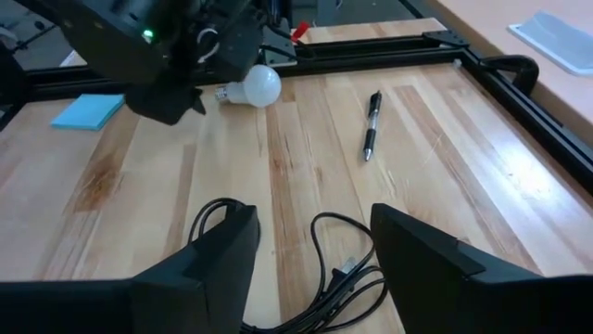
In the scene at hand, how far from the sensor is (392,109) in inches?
16.81

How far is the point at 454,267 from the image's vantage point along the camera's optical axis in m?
0.063

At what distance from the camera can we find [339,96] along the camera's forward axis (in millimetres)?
454

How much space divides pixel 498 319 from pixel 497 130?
0.414m

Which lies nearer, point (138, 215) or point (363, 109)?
point (138, 215)

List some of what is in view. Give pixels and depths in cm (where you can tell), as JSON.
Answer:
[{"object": "bulb", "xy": [252, 85], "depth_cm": 39.6}, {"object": "black cord", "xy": [321, 269]}]

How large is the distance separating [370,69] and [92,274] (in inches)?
18.41

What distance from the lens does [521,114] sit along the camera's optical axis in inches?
15.61

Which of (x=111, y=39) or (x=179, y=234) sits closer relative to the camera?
(x=111, y=39)

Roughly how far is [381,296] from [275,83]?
0.284m

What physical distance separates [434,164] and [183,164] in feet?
0.982

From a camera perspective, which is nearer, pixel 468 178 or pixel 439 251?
pixel 439 251

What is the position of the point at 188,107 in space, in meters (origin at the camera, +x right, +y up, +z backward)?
(-0.111, 0.061, -0.315)

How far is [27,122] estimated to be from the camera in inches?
17.51

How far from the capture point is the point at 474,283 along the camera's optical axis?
0.190 feet

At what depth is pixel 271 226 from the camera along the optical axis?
1.001 ft

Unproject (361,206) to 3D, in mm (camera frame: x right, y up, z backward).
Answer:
(70, -43, -317)

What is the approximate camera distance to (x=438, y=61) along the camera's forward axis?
1.661ft
